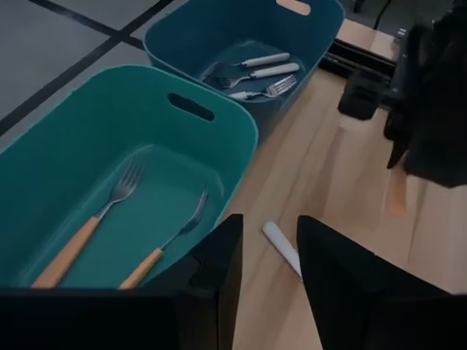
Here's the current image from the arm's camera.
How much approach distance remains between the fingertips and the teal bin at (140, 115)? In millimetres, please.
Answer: 286 mm
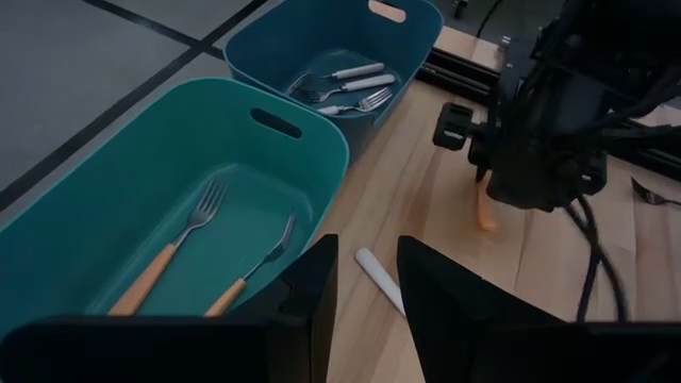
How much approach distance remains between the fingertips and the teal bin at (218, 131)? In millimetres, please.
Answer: 282 mm
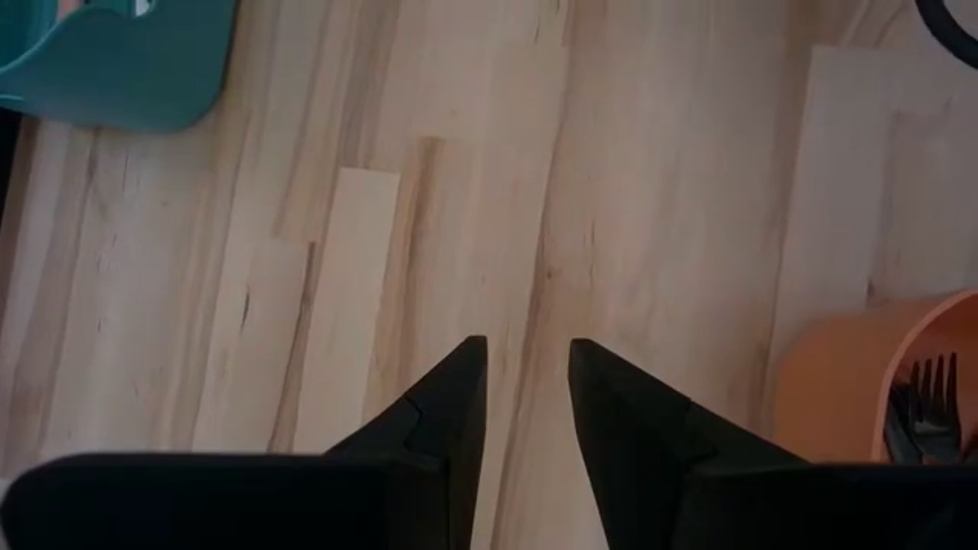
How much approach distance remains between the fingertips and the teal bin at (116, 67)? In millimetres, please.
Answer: 177 mm
